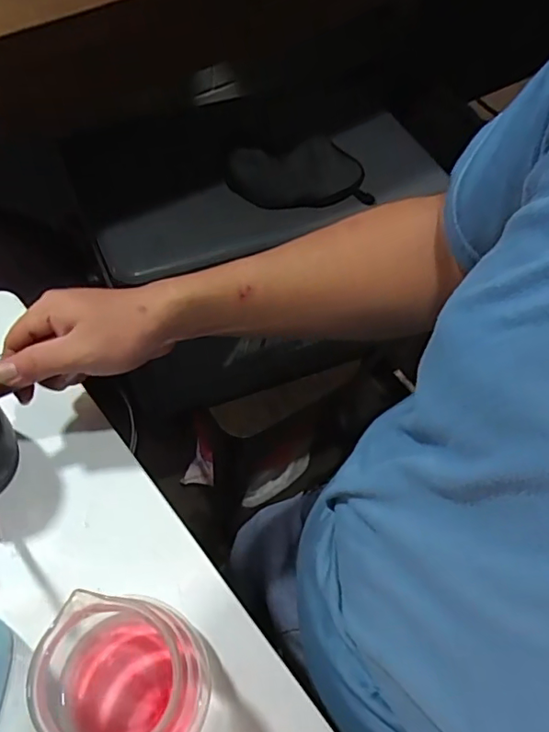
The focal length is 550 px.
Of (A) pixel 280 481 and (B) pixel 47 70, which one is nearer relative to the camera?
(B) pixel 47 70

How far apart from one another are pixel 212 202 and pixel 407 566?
590mm

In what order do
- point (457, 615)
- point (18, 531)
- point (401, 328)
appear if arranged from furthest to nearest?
point (401, 328) → point (18, 531) → point (457, 615)

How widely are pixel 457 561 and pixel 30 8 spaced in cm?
50.3

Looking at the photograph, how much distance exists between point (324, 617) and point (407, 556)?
0.131m

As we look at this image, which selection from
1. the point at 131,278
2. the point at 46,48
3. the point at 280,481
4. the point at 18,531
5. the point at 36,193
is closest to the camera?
the point at 18,531

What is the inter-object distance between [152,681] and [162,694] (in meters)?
0.010

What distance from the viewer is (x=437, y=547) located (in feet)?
0.864

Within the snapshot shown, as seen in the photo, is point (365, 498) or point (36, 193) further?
point (36, 193)

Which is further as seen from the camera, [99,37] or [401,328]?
[99,37]

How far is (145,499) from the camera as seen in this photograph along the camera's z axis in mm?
402

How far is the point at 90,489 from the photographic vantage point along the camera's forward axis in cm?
39.8

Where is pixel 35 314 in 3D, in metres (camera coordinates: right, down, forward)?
(-0.163, -0.033, 0.359)

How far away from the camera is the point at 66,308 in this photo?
0.353 meters

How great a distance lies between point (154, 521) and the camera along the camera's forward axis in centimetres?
39.4

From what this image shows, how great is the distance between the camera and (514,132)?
32.0cm

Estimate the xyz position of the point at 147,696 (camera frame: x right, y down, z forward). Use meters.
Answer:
(-0.081, 0.212, 0.323)

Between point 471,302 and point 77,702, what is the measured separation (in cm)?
32.2

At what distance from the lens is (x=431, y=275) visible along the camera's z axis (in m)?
0.409

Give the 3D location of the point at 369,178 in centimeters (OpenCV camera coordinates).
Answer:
(12.7, -25.8, 82.0)

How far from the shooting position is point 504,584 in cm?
22.5

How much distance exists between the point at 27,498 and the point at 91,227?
0.518 m

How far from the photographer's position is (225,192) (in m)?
0.763
